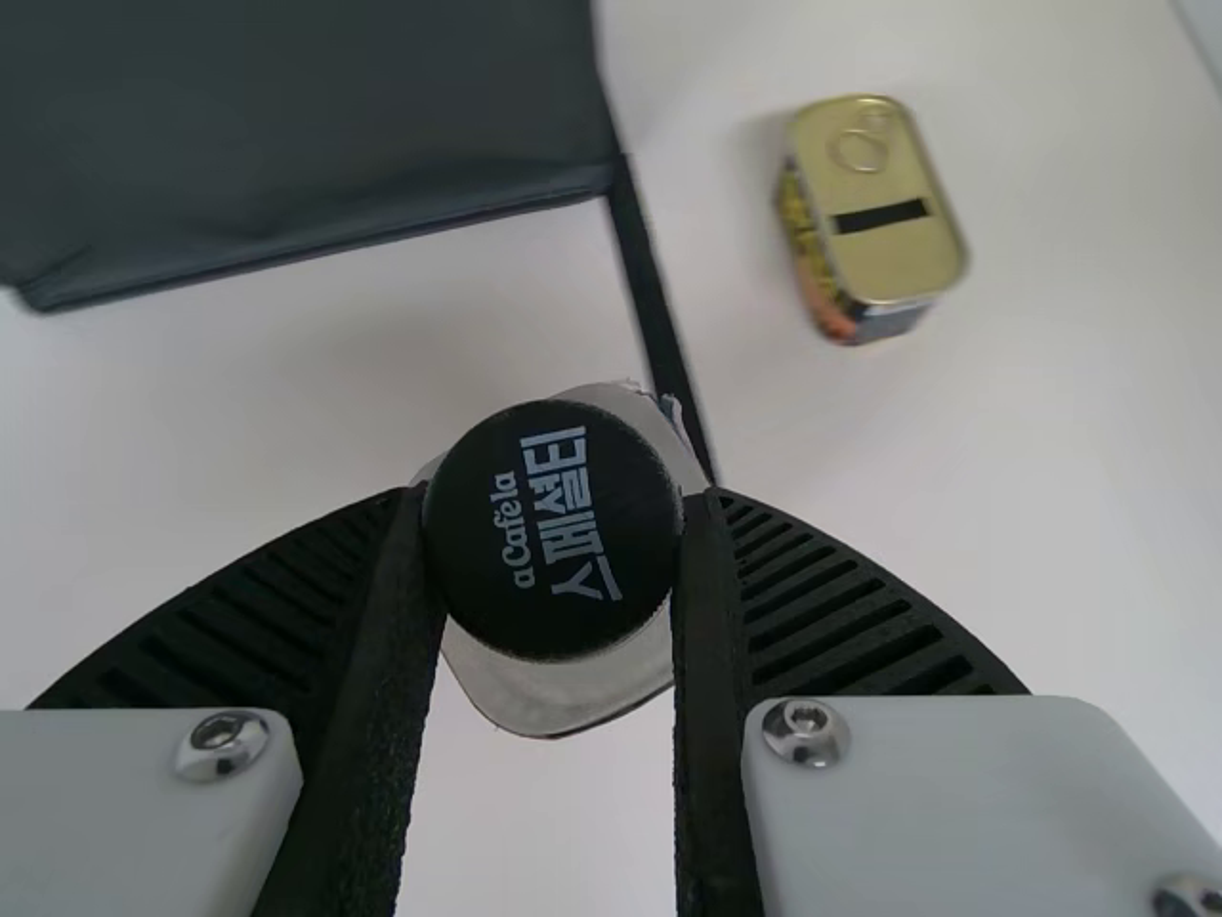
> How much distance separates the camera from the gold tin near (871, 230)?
around 31.0 centimeters
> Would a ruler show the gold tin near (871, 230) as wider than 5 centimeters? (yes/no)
yes
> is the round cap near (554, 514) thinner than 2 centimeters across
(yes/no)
no
